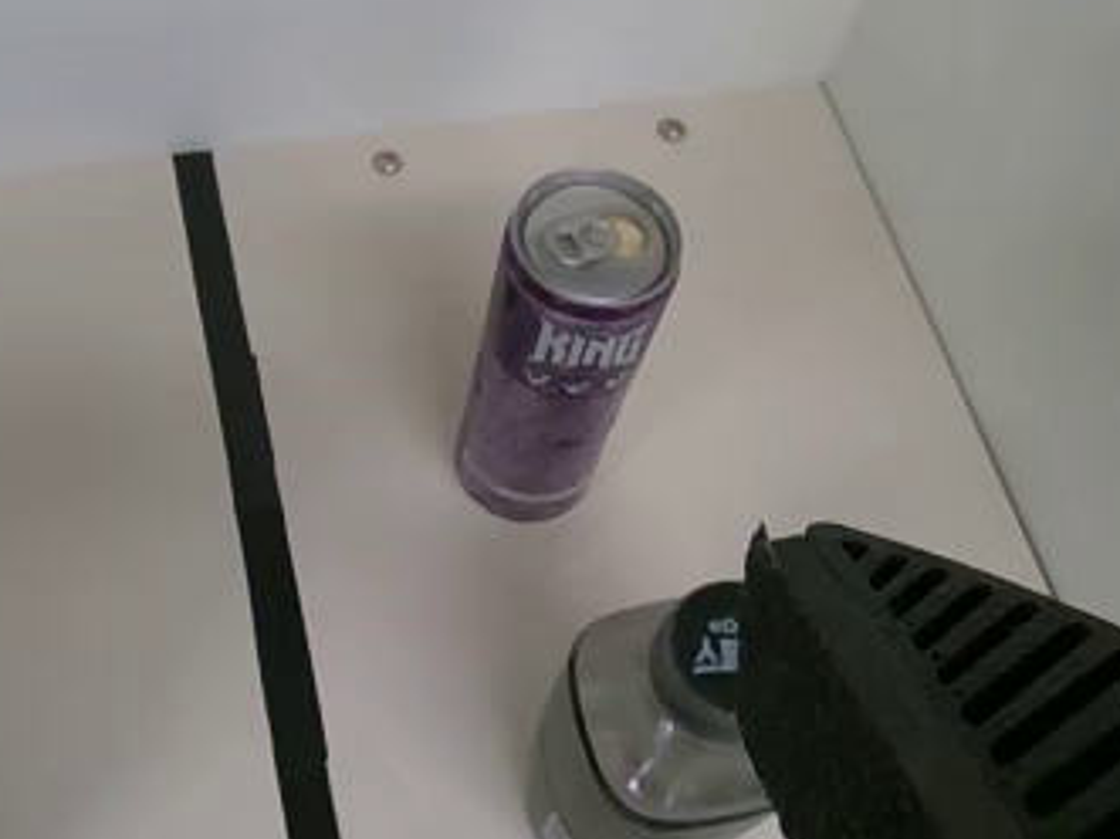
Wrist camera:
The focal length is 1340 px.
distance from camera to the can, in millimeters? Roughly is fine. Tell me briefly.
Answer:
The depth is 423 mm.
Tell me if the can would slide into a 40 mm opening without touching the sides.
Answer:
Nope.
